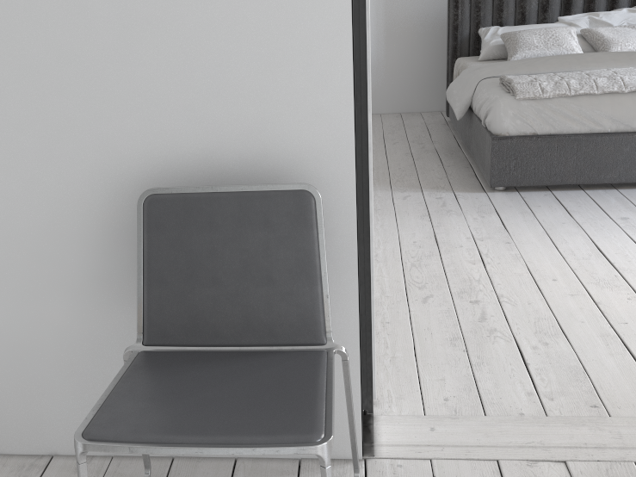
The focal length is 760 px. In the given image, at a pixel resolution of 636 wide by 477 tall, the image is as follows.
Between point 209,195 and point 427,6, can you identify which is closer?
point 209,195

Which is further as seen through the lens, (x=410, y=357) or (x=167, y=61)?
(x=410, y=357)

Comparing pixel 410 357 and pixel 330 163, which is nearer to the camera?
pixel 330 163

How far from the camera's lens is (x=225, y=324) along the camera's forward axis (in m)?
1.73

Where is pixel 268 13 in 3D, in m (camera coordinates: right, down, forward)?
(-0.11, -0.50, 1.68)

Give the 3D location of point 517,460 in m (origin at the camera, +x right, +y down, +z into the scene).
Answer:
(0.52, 0.58, 2.03)

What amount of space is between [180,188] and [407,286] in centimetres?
161

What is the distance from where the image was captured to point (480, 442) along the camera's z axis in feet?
6.90

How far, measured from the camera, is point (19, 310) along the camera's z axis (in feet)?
6.42

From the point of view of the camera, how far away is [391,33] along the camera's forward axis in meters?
6.51

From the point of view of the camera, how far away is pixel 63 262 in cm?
190

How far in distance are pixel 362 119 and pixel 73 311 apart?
90 cm

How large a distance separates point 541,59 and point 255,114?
369cm

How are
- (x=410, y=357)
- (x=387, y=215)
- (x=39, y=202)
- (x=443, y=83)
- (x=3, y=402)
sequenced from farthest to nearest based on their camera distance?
(x=443, y=83) → (x=387, y=215) → (x=410, y=357) → (x=3, y=402) → (x=39, y=202)

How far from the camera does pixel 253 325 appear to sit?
67.9 inches

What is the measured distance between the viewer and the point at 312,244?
1698 millimetres

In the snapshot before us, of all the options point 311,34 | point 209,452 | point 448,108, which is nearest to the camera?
point 209,452

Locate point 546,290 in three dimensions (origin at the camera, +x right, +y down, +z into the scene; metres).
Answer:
(0.90, 0.20, 3.05)

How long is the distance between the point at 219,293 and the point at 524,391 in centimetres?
111

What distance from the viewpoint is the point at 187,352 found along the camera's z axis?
1.71 m

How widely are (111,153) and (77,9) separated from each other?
13.2 inches

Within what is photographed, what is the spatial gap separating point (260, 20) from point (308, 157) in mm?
328

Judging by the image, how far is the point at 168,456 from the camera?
2.08 metres
